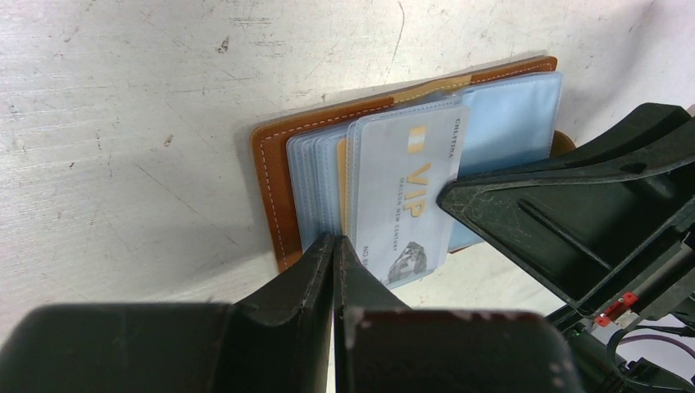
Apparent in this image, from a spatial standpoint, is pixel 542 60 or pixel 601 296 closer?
pixel 601 296

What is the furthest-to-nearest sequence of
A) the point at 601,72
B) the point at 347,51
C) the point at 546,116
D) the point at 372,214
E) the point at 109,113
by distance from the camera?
1. the point at 601,72
2. the point at 546,116
3. the point at 372,214
4. the point at 347,51
5. the point at 109,113

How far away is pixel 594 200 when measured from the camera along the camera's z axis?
153mm

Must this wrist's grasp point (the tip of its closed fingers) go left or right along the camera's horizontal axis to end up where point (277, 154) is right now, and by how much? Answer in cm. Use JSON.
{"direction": "left", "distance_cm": 2.0}

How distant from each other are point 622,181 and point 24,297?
0.745 feet

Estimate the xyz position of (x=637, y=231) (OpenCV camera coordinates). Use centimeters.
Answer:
(12.5, 1.3, 15.0)

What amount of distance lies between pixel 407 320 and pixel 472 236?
0.576 feet

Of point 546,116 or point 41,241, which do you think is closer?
point 41,241

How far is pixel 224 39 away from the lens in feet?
0.344

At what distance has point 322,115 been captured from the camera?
131 mm

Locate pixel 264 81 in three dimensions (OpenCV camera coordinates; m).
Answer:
(-0.027, -0.039, 0.116)

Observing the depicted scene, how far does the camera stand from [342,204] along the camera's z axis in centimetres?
14.2

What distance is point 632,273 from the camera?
150 mm

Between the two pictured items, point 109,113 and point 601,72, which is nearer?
point 109,113

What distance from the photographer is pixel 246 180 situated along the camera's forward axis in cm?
13.1

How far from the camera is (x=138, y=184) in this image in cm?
11.2

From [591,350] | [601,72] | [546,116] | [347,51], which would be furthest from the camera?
[591,350]

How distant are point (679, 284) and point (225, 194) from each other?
18.7 centimetres

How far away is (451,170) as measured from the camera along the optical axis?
16.1cm

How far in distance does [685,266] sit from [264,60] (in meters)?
0.187

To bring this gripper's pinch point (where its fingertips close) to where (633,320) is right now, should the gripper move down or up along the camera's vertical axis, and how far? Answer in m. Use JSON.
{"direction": "down", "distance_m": 0.036}

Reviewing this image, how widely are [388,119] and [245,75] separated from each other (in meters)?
0.053

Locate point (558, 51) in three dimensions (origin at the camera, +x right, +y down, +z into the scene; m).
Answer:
(0.111, -0.078, 0.184)

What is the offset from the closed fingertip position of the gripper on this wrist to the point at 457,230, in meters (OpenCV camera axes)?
(0.064, -0.001, 0.037)

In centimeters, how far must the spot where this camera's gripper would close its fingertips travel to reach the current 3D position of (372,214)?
2.0

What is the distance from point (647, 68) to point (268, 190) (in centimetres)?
27.1

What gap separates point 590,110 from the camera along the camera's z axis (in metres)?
0.228
